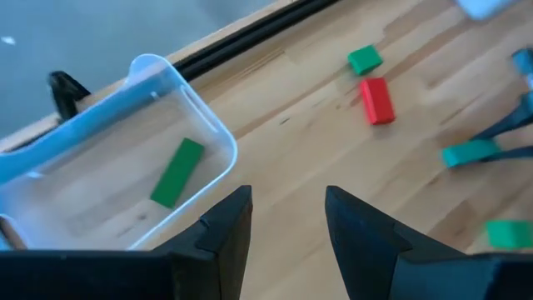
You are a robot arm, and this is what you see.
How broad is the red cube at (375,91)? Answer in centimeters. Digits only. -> 3.2
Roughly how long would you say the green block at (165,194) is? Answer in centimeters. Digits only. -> 7.5
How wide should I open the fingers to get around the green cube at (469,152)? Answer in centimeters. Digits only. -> 2.5
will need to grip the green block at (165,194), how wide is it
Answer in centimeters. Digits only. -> 2.6
